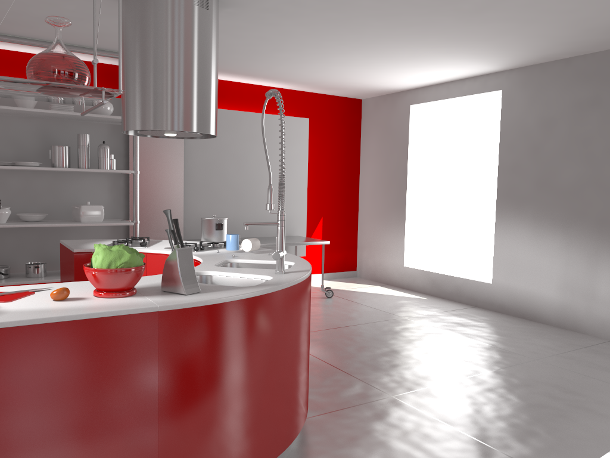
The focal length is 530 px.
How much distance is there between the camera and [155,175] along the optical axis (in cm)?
578

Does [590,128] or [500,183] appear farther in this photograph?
[500,183]

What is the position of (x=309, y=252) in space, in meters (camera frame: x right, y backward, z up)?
(0.06, -7.38, -0.33)

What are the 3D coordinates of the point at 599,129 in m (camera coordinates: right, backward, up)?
(2.68, -4.80, 0.91)

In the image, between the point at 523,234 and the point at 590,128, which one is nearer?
the point at 590,128

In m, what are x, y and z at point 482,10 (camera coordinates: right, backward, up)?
(1.27, -3.78, 1.56)

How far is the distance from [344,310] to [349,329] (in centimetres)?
76

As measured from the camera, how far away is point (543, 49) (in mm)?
4775

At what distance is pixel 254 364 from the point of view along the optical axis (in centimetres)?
220

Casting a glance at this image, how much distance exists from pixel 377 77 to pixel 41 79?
480 centimetres

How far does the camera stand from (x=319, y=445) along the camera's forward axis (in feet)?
8.86

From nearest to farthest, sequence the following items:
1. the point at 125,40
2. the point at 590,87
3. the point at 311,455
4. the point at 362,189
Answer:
1. the point at 311,455
2. the point at 125,40
3. the point at 590,87
4. the point at 362,189

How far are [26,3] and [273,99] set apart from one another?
11.3ft

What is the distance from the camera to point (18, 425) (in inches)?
65.5

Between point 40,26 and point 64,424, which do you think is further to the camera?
point 40,26

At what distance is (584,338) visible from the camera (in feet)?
15.8

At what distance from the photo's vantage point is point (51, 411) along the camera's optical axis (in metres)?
1.71

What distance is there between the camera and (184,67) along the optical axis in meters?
3.36

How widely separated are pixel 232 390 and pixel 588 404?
7.97 feet

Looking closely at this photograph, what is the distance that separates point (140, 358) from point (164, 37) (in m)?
2.22

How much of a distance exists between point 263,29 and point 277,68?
56.1 inches

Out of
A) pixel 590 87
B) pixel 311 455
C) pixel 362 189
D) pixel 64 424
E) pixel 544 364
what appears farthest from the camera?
pixel 362 189

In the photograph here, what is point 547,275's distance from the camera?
527 centimetres
